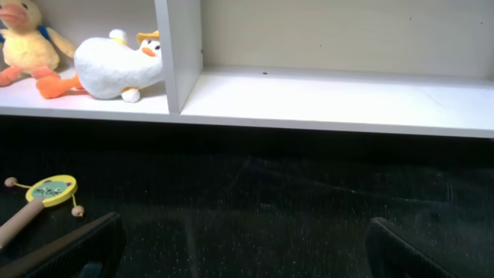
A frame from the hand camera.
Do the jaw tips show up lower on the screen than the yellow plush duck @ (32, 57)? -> Yes.
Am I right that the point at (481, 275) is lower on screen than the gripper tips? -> Yes.
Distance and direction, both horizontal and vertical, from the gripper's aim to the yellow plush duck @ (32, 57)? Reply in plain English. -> 0.315 metres to the left and 0.009 metres up, then it's aligned.
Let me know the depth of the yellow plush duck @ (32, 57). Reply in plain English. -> About 0.363 metres.
